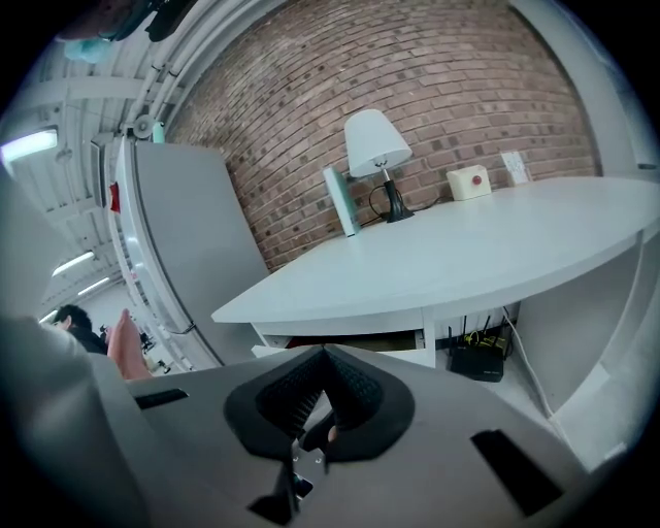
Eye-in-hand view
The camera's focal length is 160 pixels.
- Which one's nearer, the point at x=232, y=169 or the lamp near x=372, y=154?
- the lamp near x=372, y=154
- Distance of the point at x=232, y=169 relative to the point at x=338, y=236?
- about 72.8 centimeters
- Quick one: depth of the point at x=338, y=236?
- about 63.2 centimeters
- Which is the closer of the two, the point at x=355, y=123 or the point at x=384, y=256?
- the point at x=384, y=256
